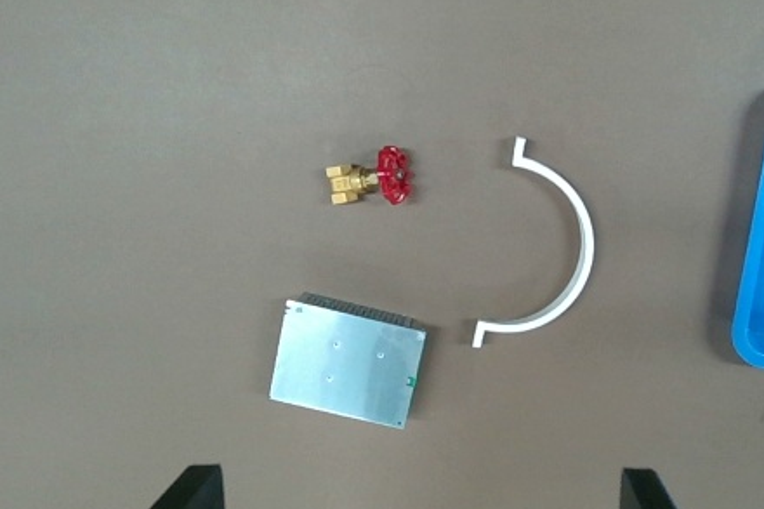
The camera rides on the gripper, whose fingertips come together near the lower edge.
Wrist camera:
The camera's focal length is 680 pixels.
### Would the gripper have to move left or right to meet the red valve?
left

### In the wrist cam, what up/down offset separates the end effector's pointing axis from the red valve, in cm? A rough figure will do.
9 cm up

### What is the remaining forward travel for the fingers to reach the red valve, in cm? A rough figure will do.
approx. 43 cm

